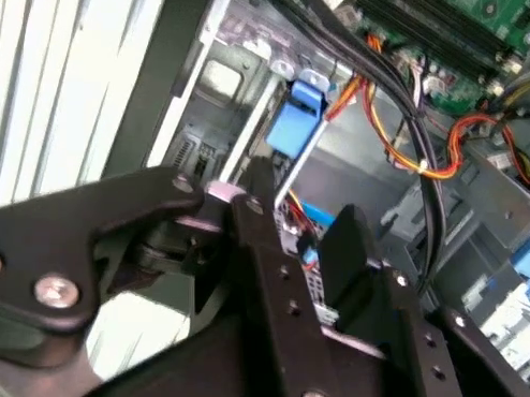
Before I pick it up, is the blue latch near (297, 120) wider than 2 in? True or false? false
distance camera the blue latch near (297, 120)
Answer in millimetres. That's 237 mm.
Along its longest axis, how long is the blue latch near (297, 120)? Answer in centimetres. About 4.0 cm.
